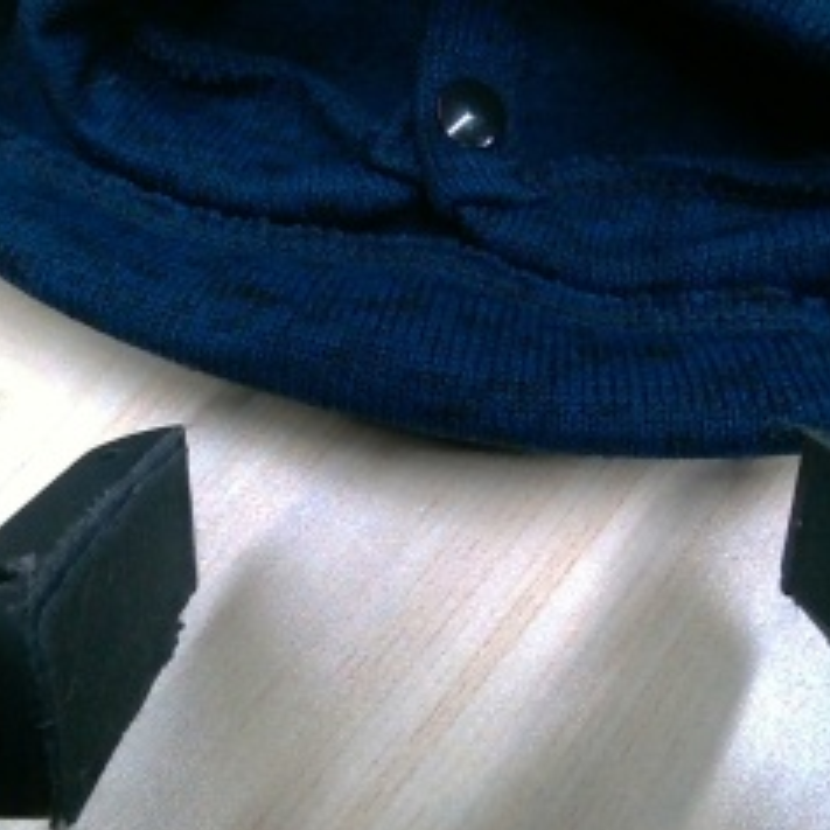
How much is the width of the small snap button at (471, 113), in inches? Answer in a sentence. Width-wise, the small snap button at (471, 113) comes in at 0.4 in.
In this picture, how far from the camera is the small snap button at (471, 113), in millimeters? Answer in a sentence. From the lens, the small snap button at (471, 113) is about 127 mm away.
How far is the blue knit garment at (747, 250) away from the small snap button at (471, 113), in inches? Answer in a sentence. In the real scene, the blue knit garment at (747, 250) and the small snap button at (471, 113) are separated by 2.0 in, point to point.
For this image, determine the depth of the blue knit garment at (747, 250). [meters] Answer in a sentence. Seen from the camera, the blue knit garment at (747, 250) lies at a depth of 0.118 m.
